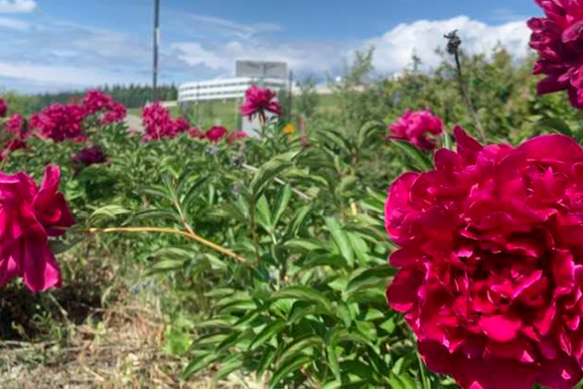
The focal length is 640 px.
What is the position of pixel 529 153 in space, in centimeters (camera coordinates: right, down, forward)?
(37, -6, 99)

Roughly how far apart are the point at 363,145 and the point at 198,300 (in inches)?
65.7

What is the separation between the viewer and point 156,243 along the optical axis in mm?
3488

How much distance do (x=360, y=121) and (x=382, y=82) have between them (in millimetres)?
1684

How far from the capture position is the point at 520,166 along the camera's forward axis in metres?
0.97

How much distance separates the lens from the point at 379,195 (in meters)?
1.82

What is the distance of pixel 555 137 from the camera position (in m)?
0.99

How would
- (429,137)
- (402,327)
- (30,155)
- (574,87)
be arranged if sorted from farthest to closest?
(30,155) > (429,137) > (402,327) > (574,87)

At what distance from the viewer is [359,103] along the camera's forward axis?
29.9 feet

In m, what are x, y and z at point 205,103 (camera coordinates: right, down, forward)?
(-1.88, -1.98, 14.02)

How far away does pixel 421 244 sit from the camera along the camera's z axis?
39.1 inches

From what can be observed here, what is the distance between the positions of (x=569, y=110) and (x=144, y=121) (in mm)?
3522

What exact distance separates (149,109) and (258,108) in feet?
4.11

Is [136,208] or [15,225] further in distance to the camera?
[136,208]

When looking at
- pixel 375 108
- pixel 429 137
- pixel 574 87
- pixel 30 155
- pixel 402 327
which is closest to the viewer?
pixel 574 87

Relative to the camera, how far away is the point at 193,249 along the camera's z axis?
2112 mm

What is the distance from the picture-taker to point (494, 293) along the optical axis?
95 centimetres

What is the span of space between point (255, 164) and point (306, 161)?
5.06 feet

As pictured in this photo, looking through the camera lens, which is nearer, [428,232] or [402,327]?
[428,232]

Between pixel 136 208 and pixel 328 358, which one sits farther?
pixel 136 208

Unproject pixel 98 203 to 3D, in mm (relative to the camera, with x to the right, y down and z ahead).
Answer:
(-1232, 54, 4177)

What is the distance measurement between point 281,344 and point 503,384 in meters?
0.86

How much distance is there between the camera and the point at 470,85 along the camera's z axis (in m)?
7.66
